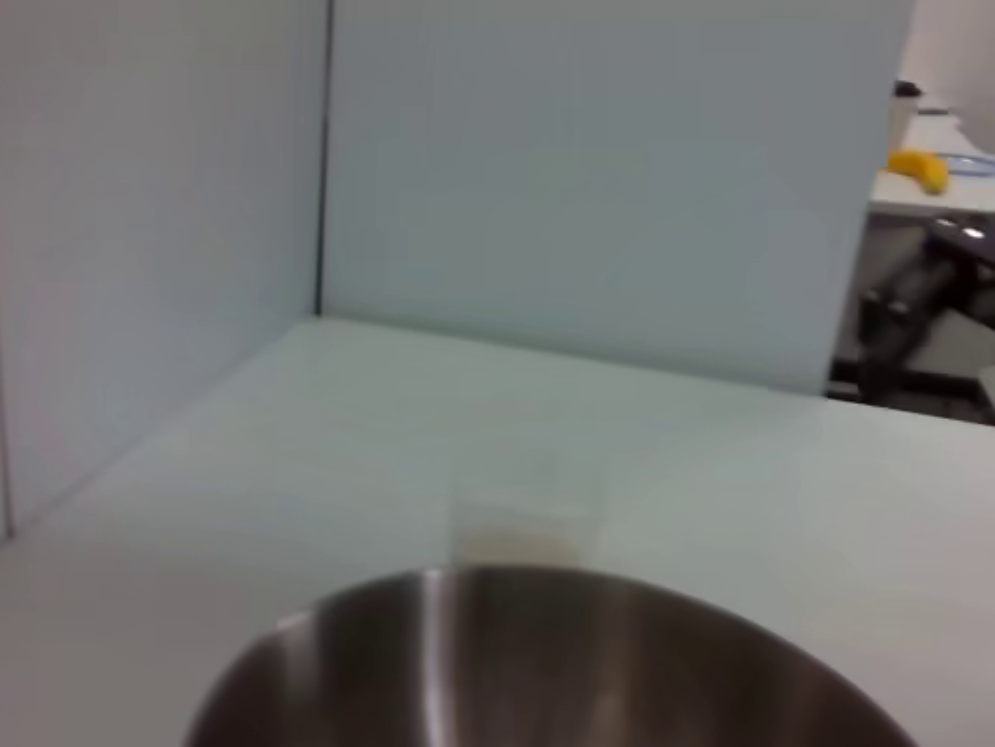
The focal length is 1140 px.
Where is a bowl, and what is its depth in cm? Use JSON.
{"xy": [475, 697], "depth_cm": 41.1}
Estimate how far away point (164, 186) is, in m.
0.661
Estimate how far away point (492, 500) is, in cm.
65.2
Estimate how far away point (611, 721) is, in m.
0.408
